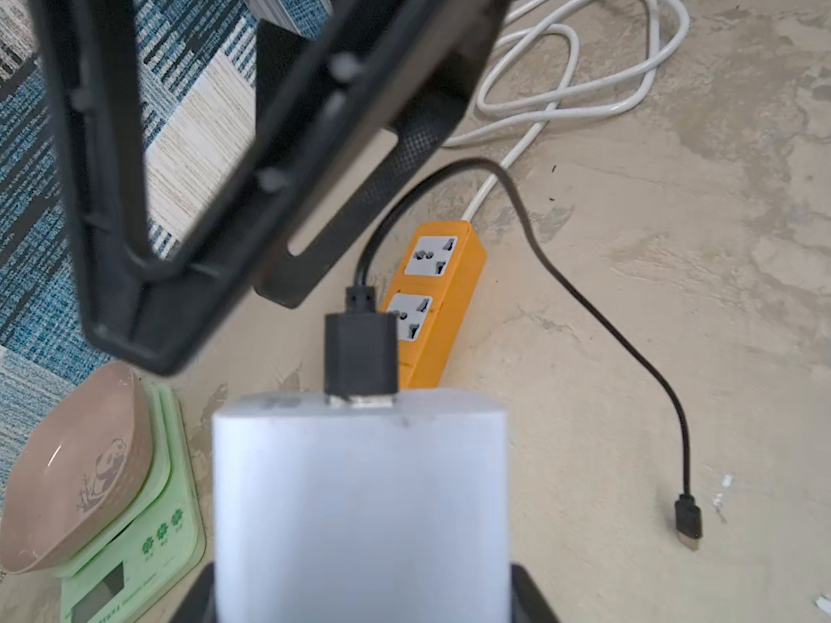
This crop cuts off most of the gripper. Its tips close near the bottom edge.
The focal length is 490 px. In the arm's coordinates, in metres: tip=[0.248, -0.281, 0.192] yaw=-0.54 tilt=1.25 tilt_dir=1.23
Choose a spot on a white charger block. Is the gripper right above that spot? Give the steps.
White charger block: pixel (358, 572)
Spot straight below the gripper: (370, 591)
Error right in the image ≈ 0.015 m (measured in the arm's xy plane; from this camera angle, the point appears left of the landing spot)
Error up in the image ≈ -0.005 m (measured in the arm's xy plane; from this camera angle, the point appears above the landing spot)
Image right, in the arm's axes = (cos(yaw), sin(yaw)) = (cos(-0.54), sin(-0.54)) = (0.858, -0.514)
Image up, in the arm's axes = (-sin(yaw), cos(yaw)) = (0.514, 0.858)
Move = error right × image right + error up × image up = 0.015 × (0.858, -0.514) + (-0.005) × (0.514, 0.858) = (0.010, -0.012) m
Target = tip + move = (0.248, -0.281) + (0.010, -0.012) = (0.258, -0.293) m
Length of the move = √(0.010² + (-0.012)²) = 0.016 m
Lined up (within 0.02 m)? 0.016 < 0.02, so yes
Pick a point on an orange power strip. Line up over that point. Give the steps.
Orange power strip: pixel (439, 299)
Spot straight below the gripper: (370, 591)
Error right in the image ≈ -0.034 m (measured in the arm's xy plane; from this camera angle, the point appears right of the landing spot)
Error up in the image ≈ 0.204 m
Image right, in the arm's axes = (cos(yaw), sin(yaw)) = (cos(-0.54), sin(-0.54)) = (0.858, -0.514)
Image up, in the arm's axes = (-sin(yaw), cos(yaw)) = (0.514, 0.858)
Move = error right × image right + error up × image up = -0.034 × (0.858, -0.514) + 0.204 × (0.514, 0.858) = (0.076, 0.193) m
Target = tip + move = (0.248, -0.281) + (0.076, 0.193) = (0.324, -0.088) m
Length of the move = √(0.076² + 0.193²) = 0.207 m
Lined up to begin with (within 0.02 m)? 0.207 ≥ 0.02, so no
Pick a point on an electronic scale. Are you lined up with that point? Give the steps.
Electronic scale: pixel (128, 572)
Spot straight below the gripper: (370, 591)
Error right in the image ≈ -0.303 m
Error up in the image ≈ 0.082 m
Image right, in the arm's axes = (cos(yaw), sin(yaw)) = (cos(-0.54), sin(-0.54)) = (0.858, -0.514)
Image up, in the arm's axes = (-sin(yaw), cos(yaw)) = (0.514, 0.858)
Move = error right × image right + error up × image up = -0.303 × (0.858, -0.514) + 0.082 × (0.514, 0.858) = (-0.218, 0.226) m
Target = tip + move = (0.248, -0.281) + (-0.218, 0.226) = (0.030, -0.055) m
Length of the move = √((-0.218)² + 0.226²) = 0.314 m
Lined up (within 0.02 m)? 0.314 ≥ 0.02, so no
